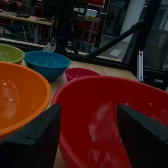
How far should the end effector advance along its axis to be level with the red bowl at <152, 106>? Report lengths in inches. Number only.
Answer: 6.5
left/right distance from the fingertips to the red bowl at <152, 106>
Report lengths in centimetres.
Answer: right: 13.3
